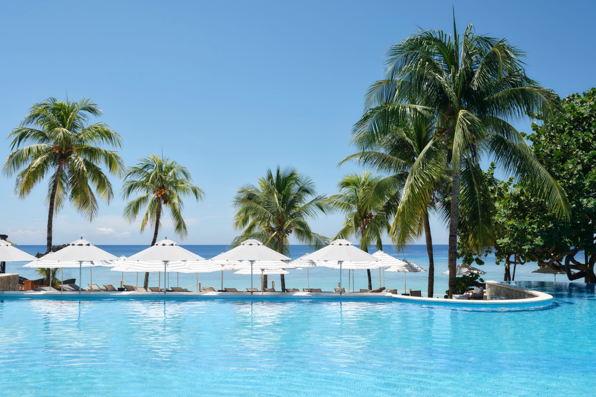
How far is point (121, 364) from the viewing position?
330 inches

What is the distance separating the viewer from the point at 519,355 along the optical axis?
29.8 feet

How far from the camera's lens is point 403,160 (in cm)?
1903

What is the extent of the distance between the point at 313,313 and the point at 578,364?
25.4 feet

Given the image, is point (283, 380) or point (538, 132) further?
point (538, 132)

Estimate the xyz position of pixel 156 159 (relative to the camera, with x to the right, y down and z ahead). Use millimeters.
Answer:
(-8069, -2228, 25922)

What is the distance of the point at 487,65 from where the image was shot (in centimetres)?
1540

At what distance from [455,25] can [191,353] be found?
45.2ft

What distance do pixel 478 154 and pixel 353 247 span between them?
586 centimetres

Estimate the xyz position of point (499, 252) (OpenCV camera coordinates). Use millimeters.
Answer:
(9745, 2638, 22078)

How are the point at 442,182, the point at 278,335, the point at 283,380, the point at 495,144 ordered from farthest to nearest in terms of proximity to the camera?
1. the point at 442,182
2. the point at 495,144
3. the point at 278,335
4. the point at 283,380

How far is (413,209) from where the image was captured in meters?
15.2

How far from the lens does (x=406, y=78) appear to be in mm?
16031

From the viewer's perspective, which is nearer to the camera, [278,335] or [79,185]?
[278,335]

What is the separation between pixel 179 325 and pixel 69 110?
573 inches

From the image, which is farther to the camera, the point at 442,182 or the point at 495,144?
the point at 442,182

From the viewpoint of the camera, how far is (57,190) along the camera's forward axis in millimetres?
22078

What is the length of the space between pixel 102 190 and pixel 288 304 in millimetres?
12022

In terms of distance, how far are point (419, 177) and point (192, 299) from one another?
9.93 m

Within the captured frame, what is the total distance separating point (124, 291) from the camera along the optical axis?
63.7 ft

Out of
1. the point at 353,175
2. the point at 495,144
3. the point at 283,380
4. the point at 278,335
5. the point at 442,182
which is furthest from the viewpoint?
the point at 353,175

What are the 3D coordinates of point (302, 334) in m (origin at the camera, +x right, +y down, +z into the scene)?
(0.10, 3.34, 11.20)

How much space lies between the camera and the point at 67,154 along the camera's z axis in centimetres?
2131
